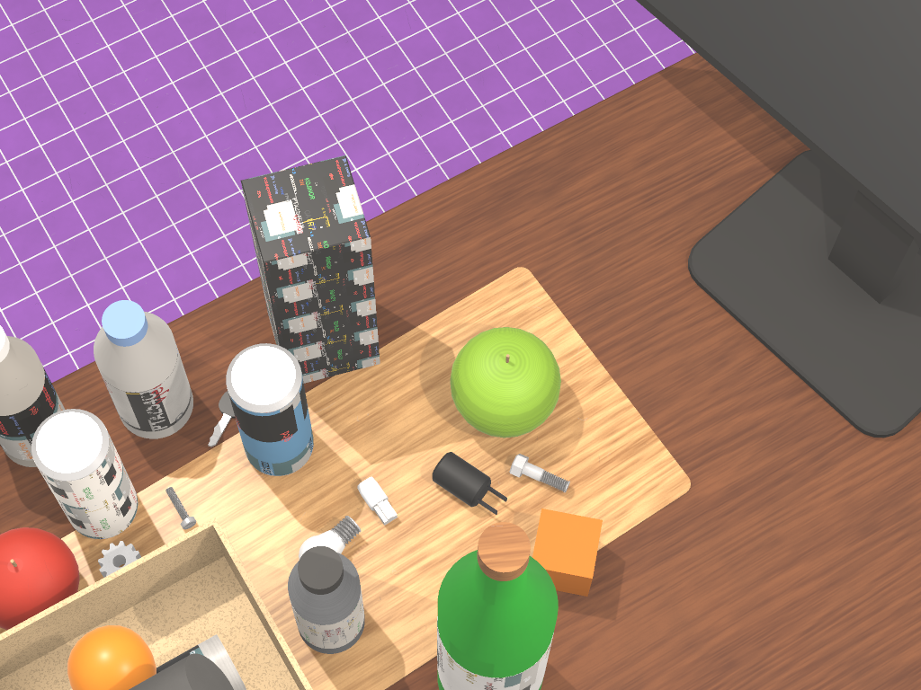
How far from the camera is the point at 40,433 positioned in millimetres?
1185

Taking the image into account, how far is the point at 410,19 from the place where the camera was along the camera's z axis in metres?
2.589

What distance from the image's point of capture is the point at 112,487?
1.223 meters

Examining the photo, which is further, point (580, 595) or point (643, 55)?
point (643, 55)

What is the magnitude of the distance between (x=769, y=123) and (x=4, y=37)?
4.852 ft

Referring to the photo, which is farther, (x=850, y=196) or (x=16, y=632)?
(x=850, y=196)

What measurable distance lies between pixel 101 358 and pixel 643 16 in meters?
1.547

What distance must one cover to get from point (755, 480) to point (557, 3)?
1426mm

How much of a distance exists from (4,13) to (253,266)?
57.8 cm

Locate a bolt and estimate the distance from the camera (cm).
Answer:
[181, 509], 129.6 cm

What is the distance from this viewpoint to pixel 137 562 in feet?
3.966

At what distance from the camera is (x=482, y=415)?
1.280 metres

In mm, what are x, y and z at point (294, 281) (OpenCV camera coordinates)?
(-114, -44, 1192)

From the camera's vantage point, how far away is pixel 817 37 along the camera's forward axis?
1.186 m

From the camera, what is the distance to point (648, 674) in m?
1.257

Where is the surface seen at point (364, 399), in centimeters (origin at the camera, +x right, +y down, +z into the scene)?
(-7.4, 4.2, 134.4)

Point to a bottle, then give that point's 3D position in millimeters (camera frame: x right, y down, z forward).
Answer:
[326, 600], at (-90, 172, 1165)

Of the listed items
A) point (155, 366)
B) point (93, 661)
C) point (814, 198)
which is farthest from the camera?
point (814, 198)

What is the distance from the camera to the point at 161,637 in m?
1.260
